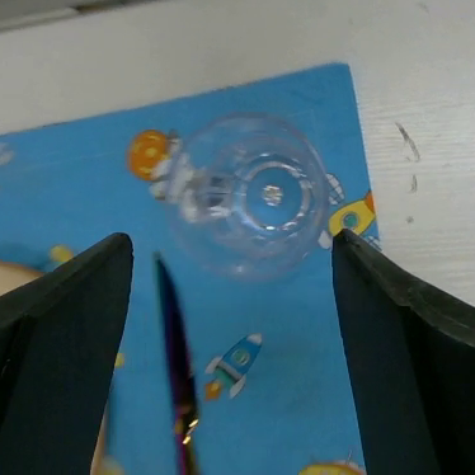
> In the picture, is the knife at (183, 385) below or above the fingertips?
below
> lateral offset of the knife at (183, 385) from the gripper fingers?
left: 42 mm
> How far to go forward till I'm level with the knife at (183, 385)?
34 mm
